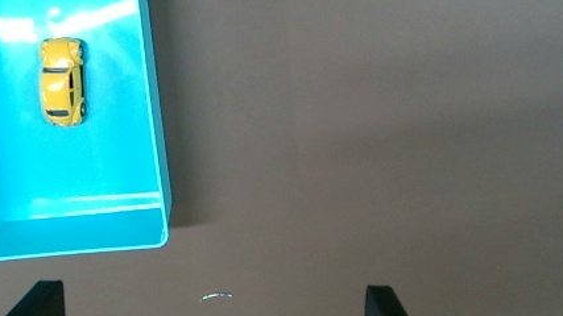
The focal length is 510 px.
Along the camera's viewing axis, the teal bin at pixel [28, 187] is 25 in out.
The object referred to as the yellow beetle car at pixel [61, 83] is roughly 4 in long.
Measured from the camera, the yellow beetle car at pixel [61, 83] is 23 in away.
